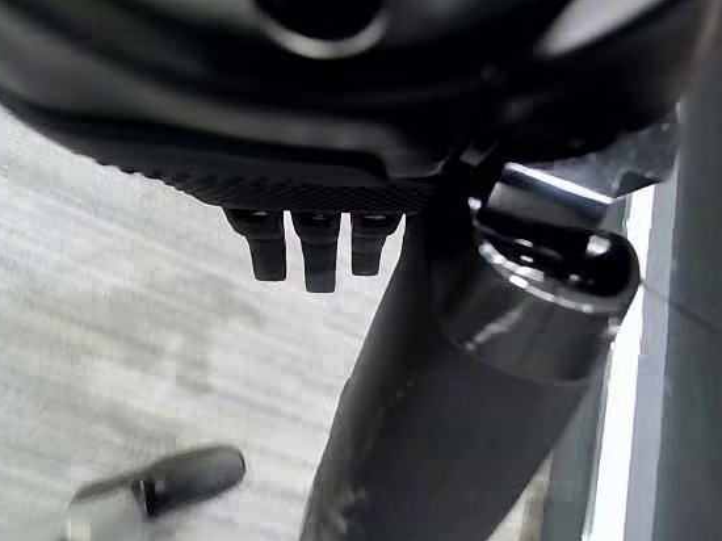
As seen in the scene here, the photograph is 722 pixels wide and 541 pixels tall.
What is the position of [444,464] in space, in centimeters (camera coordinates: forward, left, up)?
(8.1, -1.7, -4.0)

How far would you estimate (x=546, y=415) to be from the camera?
7.2 cm

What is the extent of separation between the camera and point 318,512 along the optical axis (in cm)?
11.8

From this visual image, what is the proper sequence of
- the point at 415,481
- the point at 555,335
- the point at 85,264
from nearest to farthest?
the point at 555,335 → the point at 415,481 → the point at 85,264

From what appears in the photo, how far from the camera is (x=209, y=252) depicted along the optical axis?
58.2cm

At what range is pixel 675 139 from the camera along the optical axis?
64 mm

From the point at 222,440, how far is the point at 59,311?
0.265 meters

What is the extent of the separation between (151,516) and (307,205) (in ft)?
1.856

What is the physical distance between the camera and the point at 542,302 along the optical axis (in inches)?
2.42

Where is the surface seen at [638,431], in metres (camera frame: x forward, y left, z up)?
(0.589, -0.419, -0.243)

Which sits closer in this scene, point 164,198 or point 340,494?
point 340,494

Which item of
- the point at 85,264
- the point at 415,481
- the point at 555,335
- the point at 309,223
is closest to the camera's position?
the point at 555,335

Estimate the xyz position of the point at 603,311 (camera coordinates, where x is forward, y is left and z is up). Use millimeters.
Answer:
(61, -38, -6)

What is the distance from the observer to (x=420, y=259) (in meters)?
0.078

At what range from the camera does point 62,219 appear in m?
0.528

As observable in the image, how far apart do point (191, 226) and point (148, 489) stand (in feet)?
1.138

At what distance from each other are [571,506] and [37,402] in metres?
0.759

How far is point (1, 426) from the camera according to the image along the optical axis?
1.496 ft

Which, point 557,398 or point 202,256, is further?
point 202,256

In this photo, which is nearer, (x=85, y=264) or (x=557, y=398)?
(x=557, y=398)

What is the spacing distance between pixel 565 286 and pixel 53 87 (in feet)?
0.263

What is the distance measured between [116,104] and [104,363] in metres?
0.557

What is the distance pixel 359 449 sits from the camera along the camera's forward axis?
0.095 meters
